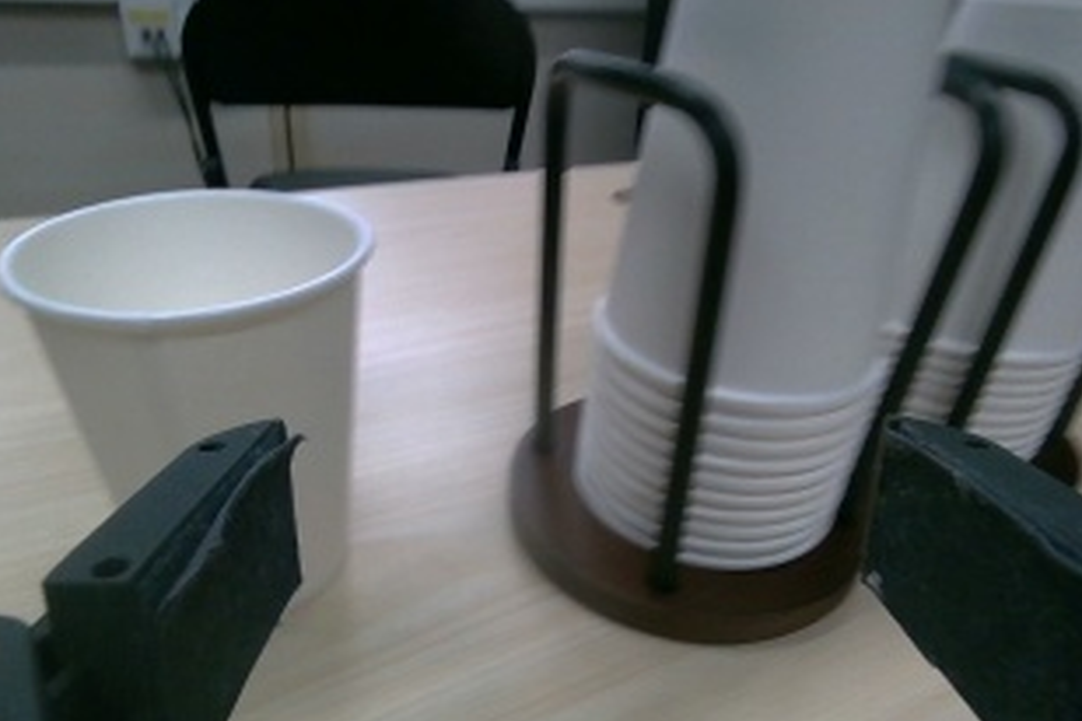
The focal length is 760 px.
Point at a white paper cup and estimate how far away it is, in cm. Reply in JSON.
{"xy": [183, 288], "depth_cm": 20.0}
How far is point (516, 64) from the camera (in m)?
0.971
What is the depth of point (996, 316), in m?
0.202
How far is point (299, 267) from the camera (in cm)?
19.9
